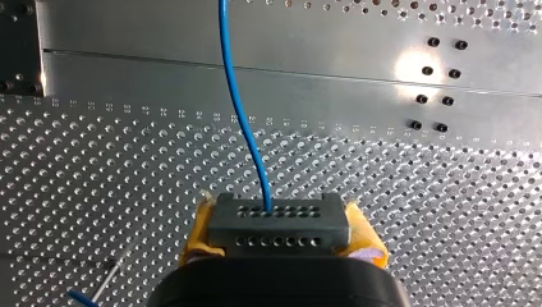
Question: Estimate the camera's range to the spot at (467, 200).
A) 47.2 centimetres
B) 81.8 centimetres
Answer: A

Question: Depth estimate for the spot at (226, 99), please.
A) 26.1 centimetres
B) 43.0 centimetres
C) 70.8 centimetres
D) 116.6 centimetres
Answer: B

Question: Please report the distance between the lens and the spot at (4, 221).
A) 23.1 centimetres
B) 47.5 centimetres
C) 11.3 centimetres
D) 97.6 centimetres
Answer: B

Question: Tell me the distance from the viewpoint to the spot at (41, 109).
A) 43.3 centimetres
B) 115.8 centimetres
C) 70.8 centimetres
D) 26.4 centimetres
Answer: A

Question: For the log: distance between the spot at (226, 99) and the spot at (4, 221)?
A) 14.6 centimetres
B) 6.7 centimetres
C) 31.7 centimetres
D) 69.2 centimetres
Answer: C

